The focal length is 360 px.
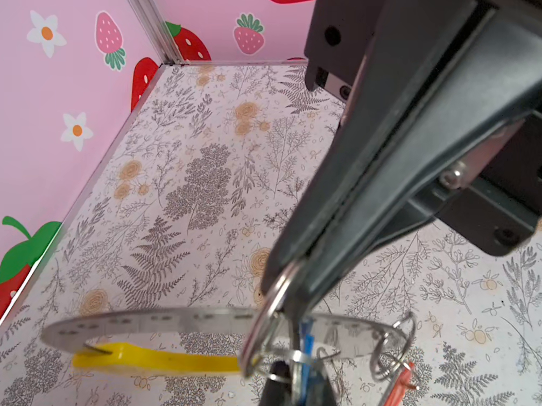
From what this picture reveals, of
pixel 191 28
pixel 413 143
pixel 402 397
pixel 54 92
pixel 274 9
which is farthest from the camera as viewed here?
pixel 191 28

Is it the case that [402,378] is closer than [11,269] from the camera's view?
Yes

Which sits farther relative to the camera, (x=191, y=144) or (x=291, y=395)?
(x=191, y=144)

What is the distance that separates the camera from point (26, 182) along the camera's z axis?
0.578m

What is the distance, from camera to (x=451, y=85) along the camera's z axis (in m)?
0.075

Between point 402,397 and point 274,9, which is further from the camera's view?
point 274,9

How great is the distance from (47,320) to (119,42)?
0.477 m

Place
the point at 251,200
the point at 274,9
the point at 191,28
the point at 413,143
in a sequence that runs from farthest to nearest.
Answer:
the point at 191,28 → the point at 274,9 → the point at 251,200 → the point at 413,143

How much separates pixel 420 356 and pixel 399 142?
0.377 m

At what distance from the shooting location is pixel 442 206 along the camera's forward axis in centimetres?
11.4

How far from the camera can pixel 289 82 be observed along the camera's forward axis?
2.165 ft

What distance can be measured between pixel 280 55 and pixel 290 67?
8.4 centimetres

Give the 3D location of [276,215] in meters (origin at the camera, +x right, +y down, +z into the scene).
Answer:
(0.009, 0.015, 0.519)

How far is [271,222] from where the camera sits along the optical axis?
51.5 centimetres

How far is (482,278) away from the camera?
0.405m

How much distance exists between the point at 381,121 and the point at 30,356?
1.896 ft

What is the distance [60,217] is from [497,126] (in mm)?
691

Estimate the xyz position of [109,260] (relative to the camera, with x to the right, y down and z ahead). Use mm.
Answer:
(-231, 75, 553)

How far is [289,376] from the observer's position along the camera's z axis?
8.9cm

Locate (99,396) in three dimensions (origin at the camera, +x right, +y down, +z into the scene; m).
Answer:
(-0.197, 0.208, 0.457)

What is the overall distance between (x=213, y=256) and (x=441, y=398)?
312 millimetres

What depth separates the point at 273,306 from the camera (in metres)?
0.071

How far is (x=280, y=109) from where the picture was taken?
0.628 meters
